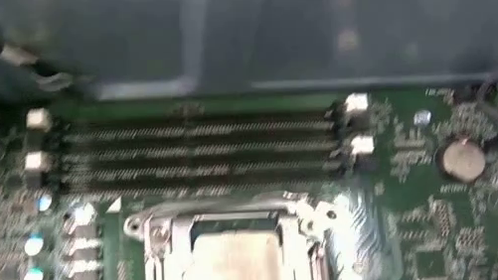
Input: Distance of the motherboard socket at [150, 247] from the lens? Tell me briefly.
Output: From the viewpoint of this photo, the motherboard socket at [150, 247] is 186 mm away.
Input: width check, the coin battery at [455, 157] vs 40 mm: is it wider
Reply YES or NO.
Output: NO
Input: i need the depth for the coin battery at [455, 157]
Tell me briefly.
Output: Looking through the camera, the coin battery at [455, 157] is about 192 mm away.
